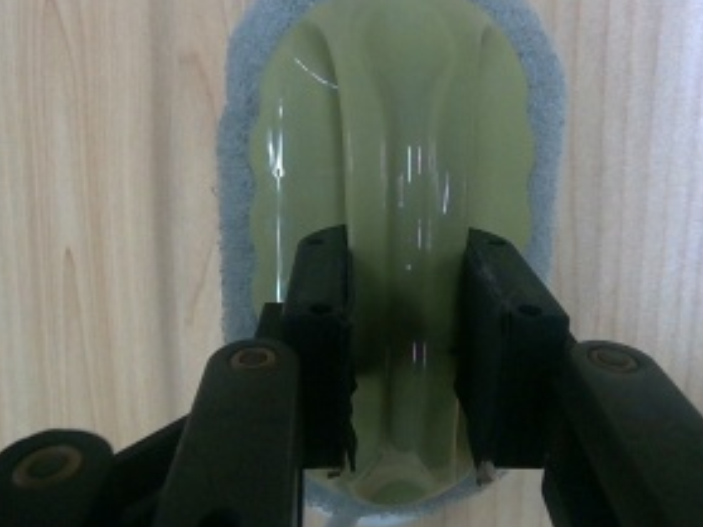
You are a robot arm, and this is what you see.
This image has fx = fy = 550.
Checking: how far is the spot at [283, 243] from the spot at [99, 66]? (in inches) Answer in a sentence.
Measured in 3D, the distance from the spot at [283, 243] to the spot at [99, 66] is 5.2 in.
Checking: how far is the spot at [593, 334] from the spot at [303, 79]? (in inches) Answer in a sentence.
Measured in 3D, the distance from the spot at [593, 334] to the spot at [303, 79] is 4.5 in.
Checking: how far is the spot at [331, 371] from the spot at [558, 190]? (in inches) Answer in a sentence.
Measured in 3D, the distance from the spot at [331, 371] to the spot at [558, 190] is 4.3 in.
